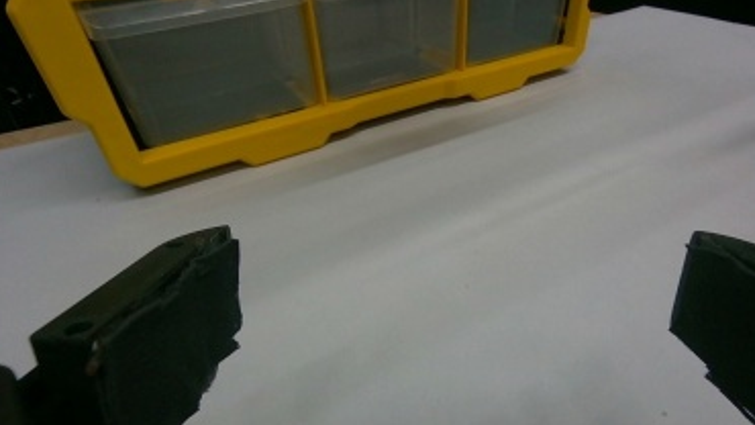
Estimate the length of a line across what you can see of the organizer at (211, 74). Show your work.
Actual size ≈ 33.0 cm
Opposite edges: (47, 84), (523, 84)
Size in pixels = 523 - 47 = 476 px
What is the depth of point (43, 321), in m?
0.20
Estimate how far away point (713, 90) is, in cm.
37.8
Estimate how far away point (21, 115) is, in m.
1.07
